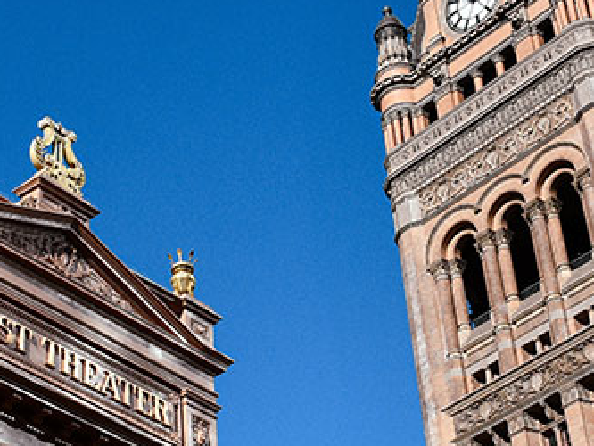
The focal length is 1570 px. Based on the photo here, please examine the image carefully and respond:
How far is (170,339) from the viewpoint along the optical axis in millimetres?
36177

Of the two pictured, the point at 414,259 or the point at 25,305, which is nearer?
the point at 25,305

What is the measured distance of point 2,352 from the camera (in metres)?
31.7

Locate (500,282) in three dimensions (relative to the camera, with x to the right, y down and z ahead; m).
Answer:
(8.83, 2.59, 68.06)

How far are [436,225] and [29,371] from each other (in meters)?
41.6

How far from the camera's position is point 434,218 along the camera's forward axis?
236 ft

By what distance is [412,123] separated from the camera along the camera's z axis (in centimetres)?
7616

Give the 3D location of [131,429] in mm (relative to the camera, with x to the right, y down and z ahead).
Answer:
(-3508, 4360, 33318)

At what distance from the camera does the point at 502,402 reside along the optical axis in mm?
64106

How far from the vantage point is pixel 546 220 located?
220ft

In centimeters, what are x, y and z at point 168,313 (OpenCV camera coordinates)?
(-299, 210, 3666)

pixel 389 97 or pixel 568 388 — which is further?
pixel 389 97

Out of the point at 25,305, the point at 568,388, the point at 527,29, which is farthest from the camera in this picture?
the point at 527,29

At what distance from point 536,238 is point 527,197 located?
7.33 feet

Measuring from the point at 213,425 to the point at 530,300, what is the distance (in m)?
32.3

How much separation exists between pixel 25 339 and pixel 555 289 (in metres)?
36.2

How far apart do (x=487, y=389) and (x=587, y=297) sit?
563 centimetres

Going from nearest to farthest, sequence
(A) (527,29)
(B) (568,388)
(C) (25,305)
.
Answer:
1. (C) (25,305)
2. (B) (568,388)
3. (A) (527,29)

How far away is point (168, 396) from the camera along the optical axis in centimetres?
3556

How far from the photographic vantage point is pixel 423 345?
226 feet

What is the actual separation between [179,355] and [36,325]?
14.8 ft

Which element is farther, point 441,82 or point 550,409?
point 441,82

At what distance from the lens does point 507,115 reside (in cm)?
7086
